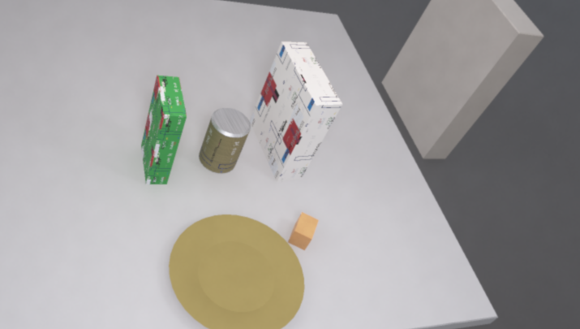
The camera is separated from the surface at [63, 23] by 1214 mm.
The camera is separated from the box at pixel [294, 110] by 1042 mm.
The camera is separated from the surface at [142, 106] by 1133 mm.
